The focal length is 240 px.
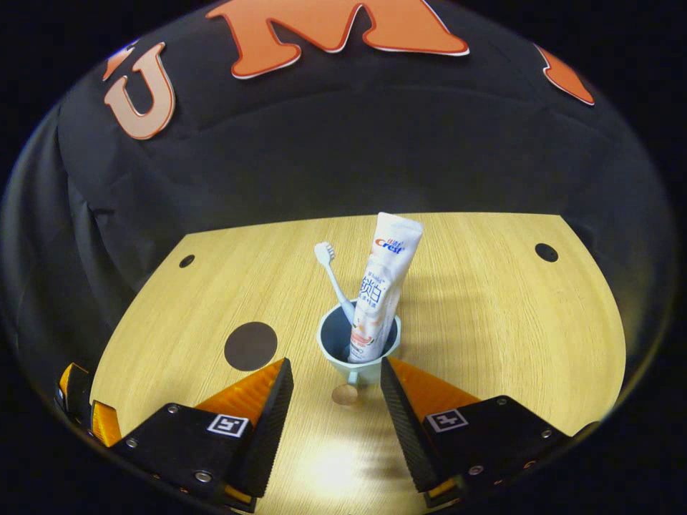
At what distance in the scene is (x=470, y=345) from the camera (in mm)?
247

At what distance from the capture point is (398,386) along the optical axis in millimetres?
101

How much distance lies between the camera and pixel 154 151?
1.155 ft

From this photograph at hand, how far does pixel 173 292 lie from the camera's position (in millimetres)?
445

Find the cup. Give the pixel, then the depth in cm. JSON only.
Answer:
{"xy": [368, 375], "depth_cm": 19.6}

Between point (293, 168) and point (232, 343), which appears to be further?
point (293, 168)

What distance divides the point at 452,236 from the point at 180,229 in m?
0.776

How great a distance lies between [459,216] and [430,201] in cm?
8.3

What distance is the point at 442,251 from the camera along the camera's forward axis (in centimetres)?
39.0

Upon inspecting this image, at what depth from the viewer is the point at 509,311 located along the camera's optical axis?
266 millimetres

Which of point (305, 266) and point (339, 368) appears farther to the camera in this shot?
point (305, 266)

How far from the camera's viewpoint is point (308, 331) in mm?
315

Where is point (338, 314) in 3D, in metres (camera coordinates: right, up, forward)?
(-0.004, -0.065, 0.226)

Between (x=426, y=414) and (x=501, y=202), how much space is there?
484mm

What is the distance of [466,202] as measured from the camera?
0.416m

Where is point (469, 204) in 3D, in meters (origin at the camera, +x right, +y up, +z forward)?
(0.266, 0.126, 0.420)

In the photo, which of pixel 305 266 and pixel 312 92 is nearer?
pixel 312 92

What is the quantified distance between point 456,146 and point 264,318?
0.463 m
